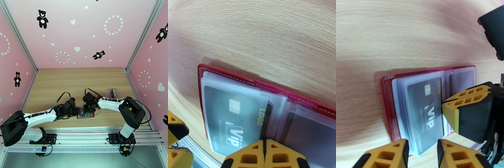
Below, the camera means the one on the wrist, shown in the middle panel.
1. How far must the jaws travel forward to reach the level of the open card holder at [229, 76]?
2.1cm
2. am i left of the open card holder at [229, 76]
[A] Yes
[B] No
B
